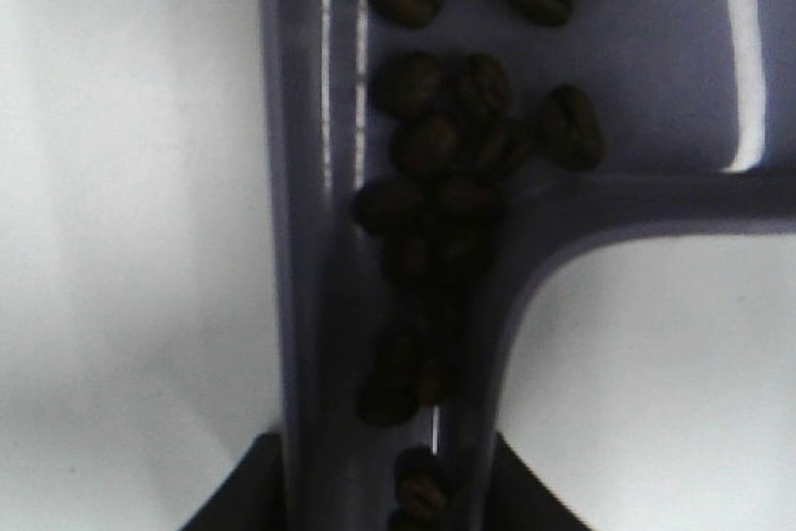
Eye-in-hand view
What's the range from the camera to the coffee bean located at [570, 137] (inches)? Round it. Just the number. 4
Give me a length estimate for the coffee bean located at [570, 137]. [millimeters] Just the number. 12
